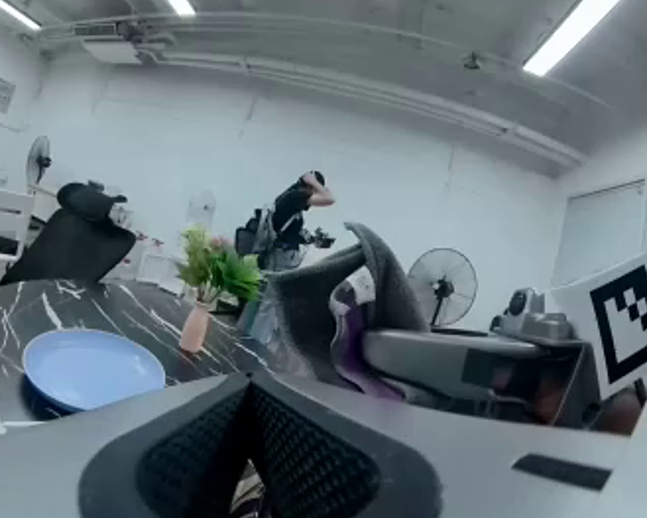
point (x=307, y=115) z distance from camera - 3.30 metres
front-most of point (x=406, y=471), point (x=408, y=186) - Point (x=406, y=471)
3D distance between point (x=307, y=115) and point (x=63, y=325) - 3.40 metres
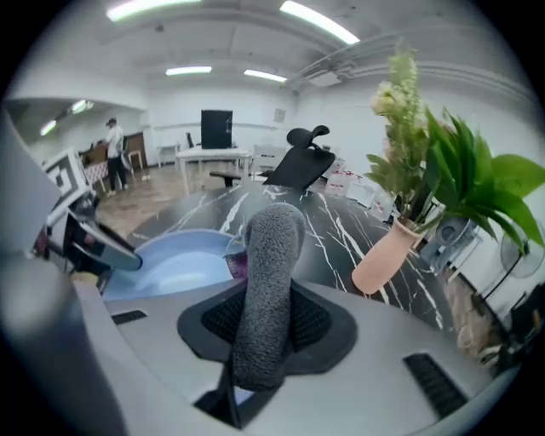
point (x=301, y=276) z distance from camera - 0.20 metres
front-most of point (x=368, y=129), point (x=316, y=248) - Point (x=316, y=248)
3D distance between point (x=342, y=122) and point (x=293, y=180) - 3.38 metres
